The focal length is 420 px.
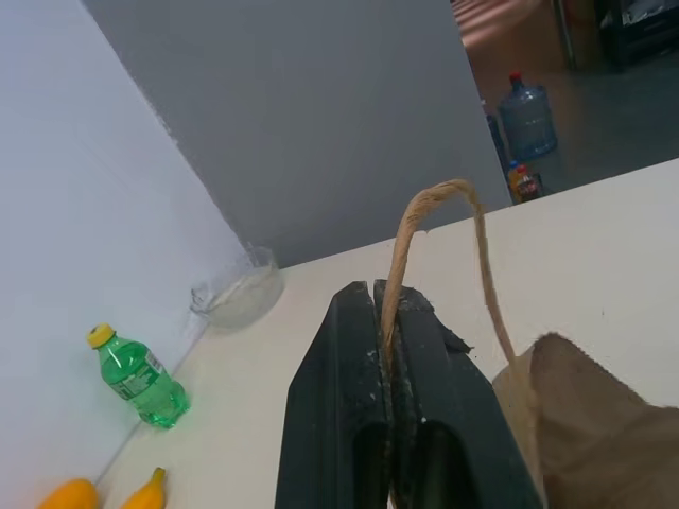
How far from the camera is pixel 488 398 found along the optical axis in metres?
0.063

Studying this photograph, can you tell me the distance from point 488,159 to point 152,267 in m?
0.580

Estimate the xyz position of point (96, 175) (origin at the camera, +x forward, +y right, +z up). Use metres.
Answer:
(0.618, -0.363, 0.120)

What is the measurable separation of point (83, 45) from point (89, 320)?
0.431 meters

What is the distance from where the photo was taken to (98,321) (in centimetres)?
56.6

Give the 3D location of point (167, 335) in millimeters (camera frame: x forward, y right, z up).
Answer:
(657, -273, -125)

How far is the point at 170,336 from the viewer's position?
663mm

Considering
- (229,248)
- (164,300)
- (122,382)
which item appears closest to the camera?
(122,382)

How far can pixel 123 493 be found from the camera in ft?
1.572

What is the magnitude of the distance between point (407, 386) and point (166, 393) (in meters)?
0.547

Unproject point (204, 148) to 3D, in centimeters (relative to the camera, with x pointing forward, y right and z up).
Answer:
(77.2, -25.1, 19.8)

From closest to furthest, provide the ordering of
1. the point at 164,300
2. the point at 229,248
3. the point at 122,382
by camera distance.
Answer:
the point at 122,382
the point at 164,300
the point at 229,248

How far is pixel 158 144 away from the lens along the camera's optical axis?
739 mm

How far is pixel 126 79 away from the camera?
2.317 feet

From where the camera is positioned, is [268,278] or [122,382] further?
[268,278]

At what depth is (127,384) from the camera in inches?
19.71

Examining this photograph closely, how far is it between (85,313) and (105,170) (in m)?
0.224

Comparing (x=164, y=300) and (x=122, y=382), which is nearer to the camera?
(x=122, y=382)

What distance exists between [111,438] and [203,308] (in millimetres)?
234

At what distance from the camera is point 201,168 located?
0.795 m

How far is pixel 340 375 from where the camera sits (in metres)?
0.064
